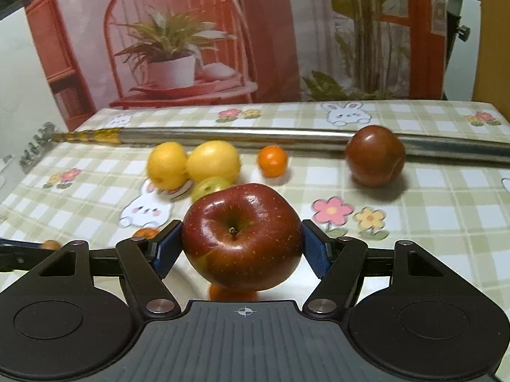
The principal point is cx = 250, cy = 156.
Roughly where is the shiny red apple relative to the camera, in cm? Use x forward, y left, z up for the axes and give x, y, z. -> (11.7, 0.0, -3.2)
